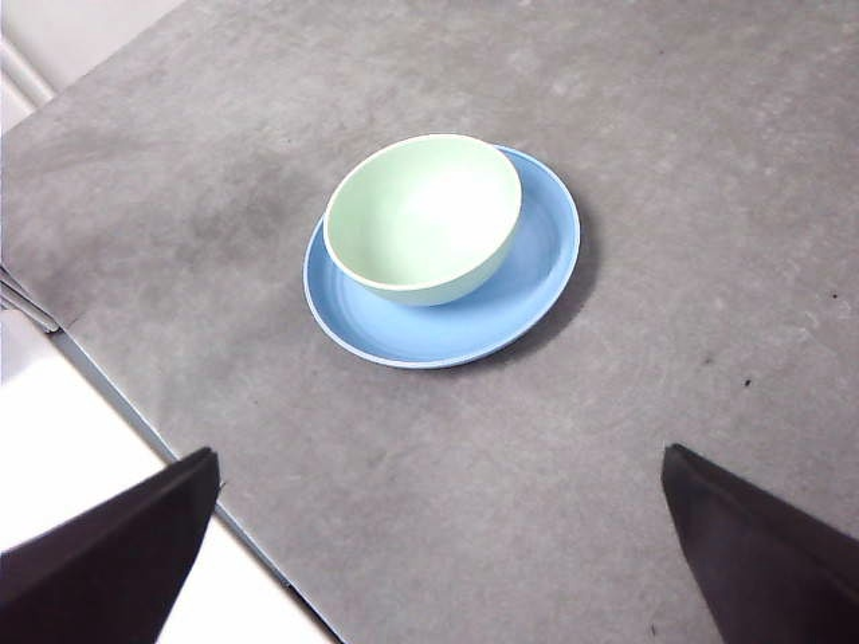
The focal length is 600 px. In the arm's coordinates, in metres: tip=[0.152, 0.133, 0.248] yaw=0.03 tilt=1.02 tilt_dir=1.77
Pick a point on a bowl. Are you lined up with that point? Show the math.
Bowl: at (419, 224)
Where the gripper would land if lowered straight down: (558, 640)
Gap right in the picture: about -0.073 m
Gap up in the picture: about 0.278 m
Picture right, in the arm's axes = (cos(yaw), sin(yaw)) = (cos(0.03), sin(0.03)) = (1.000, 0.030)
Picture up, in the arm's axes = (-sin(yaw), cos(yaw)) = (-0.030, 1.000)
Move = gap right * picture right + gap up * picture up = -0.073 * (1.000, 0.030) + 0.278 * (-0.030, 1.000) = (-0.081, 0.276) m
Target = tip + move = (0.152, 0.133) + (-0.081, 0.276) = (0.071, 0.409) m
Length of the move = sqrt((-0.081)^2 + 0.276^2) = 0.288 m
Lined up (within 0.02 m)? 0.288 >= 0.02, so no
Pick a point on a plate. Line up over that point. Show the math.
Plate: at (389, 334)
Where the gripper would land if lowered straight down: (558, 640)
Gap right in the picture: about -0.094 m
Gap up in the picture: about 0.189 m
Picture right, in the arm's axes = (cos(yaw), sin(yaw)) = (cos(0.03), sin(0.03)) = (1.000, 0.030)
Picture up, in the arm's axes = (-sin(yaw), cos(yaw)) = (-0.030, 1.000)
Move = gap right * picture right + gap up * picture up = -0.094 * (1.000, 0.030) + 0.189 * (-0.030, 1.000) = (-0.100, 0.186) m
Target = tip + move = (0.152, 0.133) + (-0.100, 0.186) = (0.052, 0.319) m
Length of the move = sqrt((-0.100)^2 + 0.186^2) = 0.211 m
Lined up already (within 0.02 m)? 0.211 >= 0.02, so no
